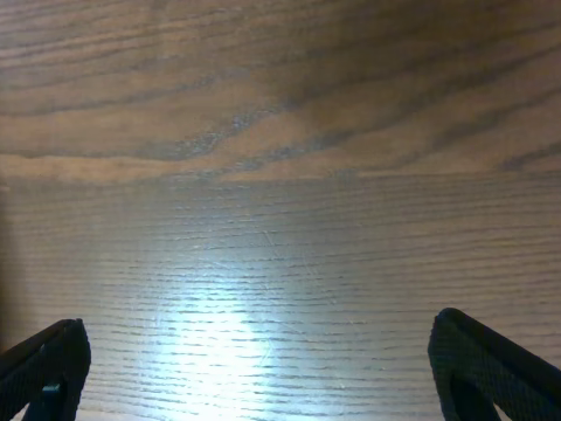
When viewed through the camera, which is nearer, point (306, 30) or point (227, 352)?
point (306, 30)

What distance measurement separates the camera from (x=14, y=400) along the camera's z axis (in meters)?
0.06

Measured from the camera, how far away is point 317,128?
19.8 centimetres

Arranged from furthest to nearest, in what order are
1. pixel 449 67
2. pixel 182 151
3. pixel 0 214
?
pixel 0 214, pixel 182 151, pixel 449 67

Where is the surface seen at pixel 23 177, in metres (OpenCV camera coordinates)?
(-0.163, -0.021, 0.226)

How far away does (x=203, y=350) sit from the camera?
0.22 metres

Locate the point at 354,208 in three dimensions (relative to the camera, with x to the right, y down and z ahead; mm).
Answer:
(38, -1, 200)

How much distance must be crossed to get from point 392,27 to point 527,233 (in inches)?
4.64

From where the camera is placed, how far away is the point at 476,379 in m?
0.08

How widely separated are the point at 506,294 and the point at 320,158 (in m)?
0.11

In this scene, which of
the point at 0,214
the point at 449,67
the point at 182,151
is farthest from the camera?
the point at 0,214

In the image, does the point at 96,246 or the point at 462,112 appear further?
the point at 96,246

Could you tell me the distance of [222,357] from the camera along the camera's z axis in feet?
0.72

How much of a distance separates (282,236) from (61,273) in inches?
5.69

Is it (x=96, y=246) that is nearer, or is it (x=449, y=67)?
(x=449, y=67)

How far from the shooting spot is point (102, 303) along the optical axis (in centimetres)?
22.8

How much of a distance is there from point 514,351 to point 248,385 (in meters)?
0.17

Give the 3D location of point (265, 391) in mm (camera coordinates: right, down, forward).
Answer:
(-9, 104, 218)

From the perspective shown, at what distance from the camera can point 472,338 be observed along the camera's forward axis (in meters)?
0.08

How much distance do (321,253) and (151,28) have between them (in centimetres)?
15.5

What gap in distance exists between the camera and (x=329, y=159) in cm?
19.9

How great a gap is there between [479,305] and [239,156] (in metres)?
0.14

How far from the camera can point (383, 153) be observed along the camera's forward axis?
19.5 cm
